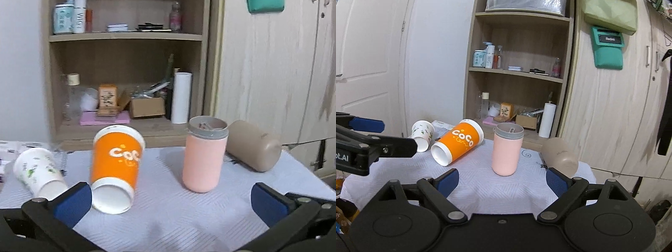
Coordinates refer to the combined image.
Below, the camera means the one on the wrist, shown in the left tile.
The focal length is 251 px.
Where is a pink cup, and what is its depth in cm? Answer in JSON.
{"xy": [204, 154], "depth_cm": 36.2}
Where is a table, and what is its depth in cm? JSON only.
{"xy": [199, 221], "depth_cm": 33.4}
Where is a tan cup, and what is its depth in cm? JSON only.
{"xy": [254, 146], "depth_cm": 44.5}
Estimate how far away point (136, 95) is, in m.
0.930
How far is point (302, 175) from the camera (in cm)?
45.0
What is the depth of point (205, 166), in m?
0.370
